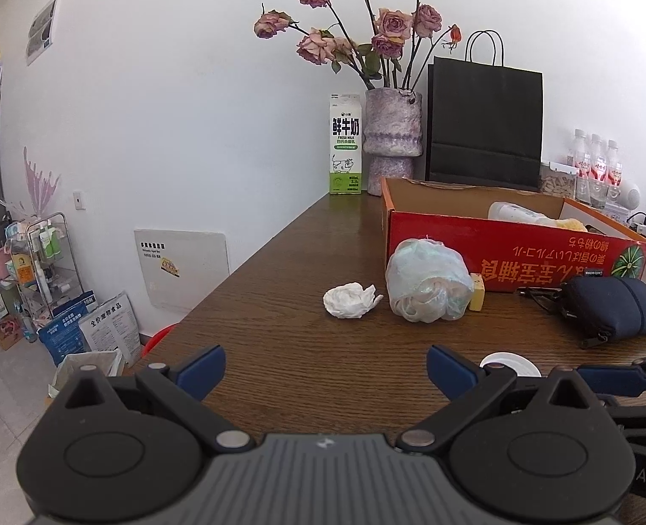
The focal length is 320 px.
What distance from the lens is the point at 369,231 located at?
45.1cm

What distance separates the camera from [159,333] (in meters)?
0.930

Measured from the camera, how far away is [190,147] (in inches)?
34.32

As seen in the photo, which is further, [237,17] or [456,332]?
[237,17]

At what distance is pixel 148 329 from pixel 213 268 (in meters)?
0.559

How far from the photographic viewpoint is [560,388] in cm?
7.3

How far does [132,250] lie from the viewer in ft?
3.590

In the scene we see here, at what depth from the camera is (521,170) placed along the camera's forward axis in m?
0.566

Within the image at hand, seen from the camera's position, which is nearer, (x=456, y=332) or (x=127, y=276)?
(x=456, y=332)

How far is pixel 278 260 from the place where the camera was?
14.04 inches

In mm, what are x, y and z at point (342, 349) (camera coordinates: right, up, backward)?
(13, -59, -210)

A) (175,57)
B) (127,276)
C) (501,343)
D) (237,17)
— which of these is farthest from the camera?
(127,276)

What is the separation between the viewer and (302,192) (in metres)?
0.842

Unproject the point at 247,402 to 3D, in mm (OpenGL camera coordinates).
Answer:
(-43, -79, -164)

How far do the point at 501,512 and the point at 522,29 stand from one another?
3.022 ft

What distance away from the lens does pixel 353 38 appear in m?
0.646

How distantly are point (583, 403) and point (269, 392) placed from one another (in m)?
0.158

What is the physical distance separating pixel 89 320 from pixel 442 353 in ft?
4.318

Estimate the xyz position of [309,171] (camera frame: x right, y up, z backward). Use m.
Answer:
(-0.037, 0.240, -0.815)

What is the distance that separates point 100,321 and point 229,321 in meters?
1.174

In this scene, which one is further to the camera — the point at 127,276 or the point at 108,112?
the point at 127,276

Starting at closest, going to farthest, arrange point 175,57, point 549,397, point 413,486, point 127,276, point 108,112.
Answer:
1. point 413,486
2. point 549,397
3. point 175,57
4. point 108,112
5. point 127,276

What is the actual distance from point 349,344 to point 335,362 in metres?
0.021
